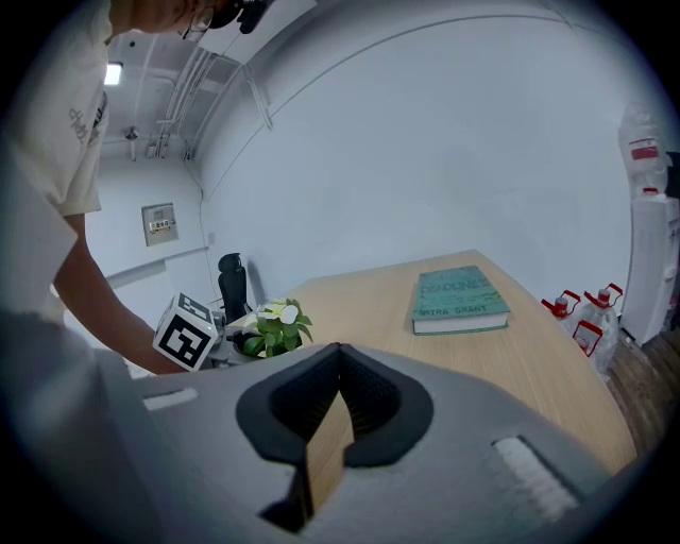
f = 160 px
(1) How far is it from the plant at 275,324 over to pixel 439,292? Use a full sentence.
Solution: The vector from the plant at 275,324 to pixel 439,292 has a length of 31.6 cm.
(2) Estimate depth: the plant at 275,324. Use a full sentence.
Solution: The camera's distance to the plant at 275,324 comes out to 21.6 cm.
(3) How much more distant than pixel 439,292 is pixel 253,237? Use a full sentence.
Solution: Pixel 253,237 is farther from the camera than pixel 439,292 by 107.5 cm.
